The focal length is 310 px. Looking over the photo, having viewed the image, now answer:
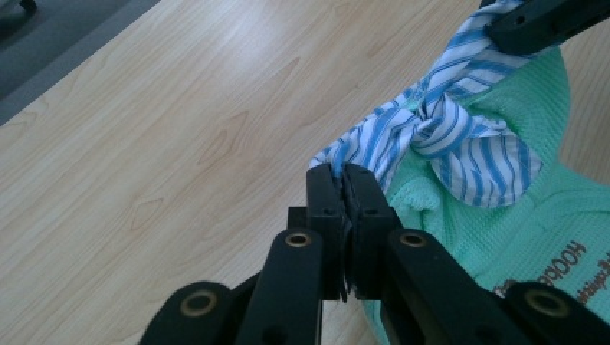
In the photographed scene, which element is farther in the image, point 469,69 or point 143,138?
point 143,138

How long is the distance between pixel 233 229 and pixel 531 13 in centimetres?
20.0

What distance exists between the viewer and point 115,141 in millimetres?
270

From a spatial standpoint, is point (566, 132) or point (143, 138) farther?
point (143, 138)

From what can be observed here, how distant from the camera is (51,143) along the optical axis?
27.8 centimetres

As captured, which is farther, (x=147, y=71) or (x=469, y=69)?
(x=147, y=71)

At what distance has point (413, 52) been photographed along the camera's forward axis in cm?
27.6

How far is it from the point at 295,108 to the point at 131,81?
0.166m

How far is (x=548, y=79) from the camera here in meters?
0.124

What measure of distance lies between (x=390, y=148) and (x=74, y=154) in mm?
285

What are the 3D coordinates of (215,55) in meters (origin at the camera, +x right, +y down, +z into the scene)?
(-0.087, -0.114, 0.301)

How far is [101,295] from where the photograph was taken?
216mm

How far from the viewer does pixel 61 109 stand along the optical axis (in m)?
0.293

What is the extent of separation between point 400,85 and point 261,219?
15.9 cm

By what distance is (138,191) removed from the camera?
0.247 metres

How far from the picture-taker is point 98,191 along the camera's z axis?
25.1 cm

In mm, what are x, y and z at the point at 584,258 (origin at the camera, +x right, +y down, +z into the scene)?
(164, 50, 182)
